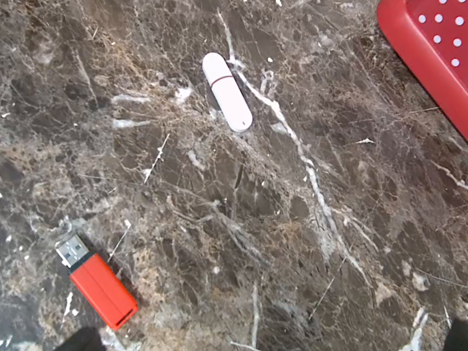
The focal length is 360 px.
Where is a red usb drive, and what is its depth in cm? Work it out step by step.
Location: (92, 276)
Edge pixels: (64, 240), (127, 321)
Size in pixels = sqrt((127 - 64)^2 + (321 - 240)^2) = 103 px
Real size: about 5.5 cm
Depth = focal length * real size / size in pixels = 360 * 5.5 / 103 = 19.2 cm
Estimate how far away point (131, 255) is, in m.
0.21
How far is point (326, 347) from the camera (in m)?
0.24
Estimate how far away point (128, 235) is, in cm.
21.7
